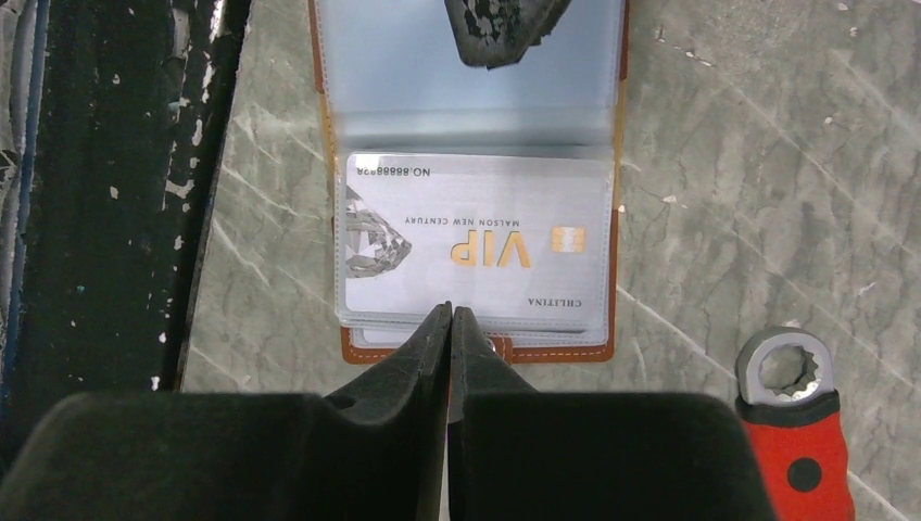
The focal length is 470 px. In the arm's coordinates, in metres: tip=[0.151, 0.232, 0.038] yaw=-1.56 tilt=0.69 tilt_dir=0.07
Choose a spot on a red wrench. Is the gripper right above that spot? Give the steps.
Red wrench: at (791, 420)
Going straight down, the gripper lands at: (458, 292)
Error right in the picture ≈ 0.122 m
Error up in the picture ≈ -0.043 m
Picture right, in the arm's axes = (cos(yaw), sin(yaw)) = (cos(-1.56), sin(-1.56)) = (0.011, -1.000)
Picture up, in the arm's axes = (-sin(yaw), cos(yaw)) = (1.000, 0.011)
Move = error right * picture right + error up * picture up = 0.122 * (0.011, -1.000) + (-0.043) * (1.000, 0.011) = (-0.042, -0.122) m
New position = tip + move = (0.151, 0.232) + (-0.042, -0.122) = (0.109, 0.110) m
Distance to move = sqrt((-0.042)^2 + (-0.122)^2) = 0.129 m
Lined up (within 0.02 m)? 0.129 >= 0.02, so no
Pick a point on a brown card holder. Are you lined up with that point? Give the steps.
Brown card holder: at (567, 353)
Going straight down, the gripper lands at: (458, 292)
Error right in the picture ≈ 0.042 m
Error up in the picture ≈ -0.023 m
Picture right, in the arm's axes = (cos(yaw), sin(yaw)) = (cos(-1.56), sin(-1.56)) = (0.011, -1.000)
Picture up, in the arm's axes = (-sin(yaw), cos(yaw)) = (1.000, 0.011)
Move = error right * picture right + error up * picture up = 0.042 * (0.011, -1.000) + (-0.023) * (1.000, 0.011) = (-0.023, -0.042) m
New position = tip + move = (0.151, 0.232) + (-0.023, -0.042) = (0.128, 0.190) m
Distance to move = sqrt((-0.023)^2 + (-0.042)^2) = 0.048 m
Lined up (within 0.02 m)? 0.048 >= 0.02, so no
